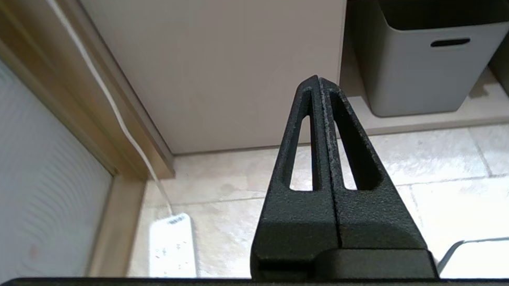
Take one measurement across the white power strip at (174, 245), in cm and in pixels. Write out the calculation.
True size ≈ 9.9 cm
Endpoints: (149, 245), (193, 245)
Apparent size = 193 − 149 = 44 px
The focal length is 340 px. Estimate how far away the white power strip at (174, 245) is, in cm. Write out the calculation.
Distance from the camera = focal length × true size / apparent size = 340 × 9.9 / 44 = 76.5 cm
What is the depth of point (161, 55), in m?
0.621
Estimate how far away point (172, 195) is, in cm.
85.6
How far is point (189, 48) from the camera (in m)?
0.614
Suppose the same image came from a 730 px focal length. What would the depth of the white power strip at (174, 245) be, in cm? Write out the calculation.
Distance from the camera = focal length × true size / apparent size = 730 × 9.9 / 44 = 164.2 cm
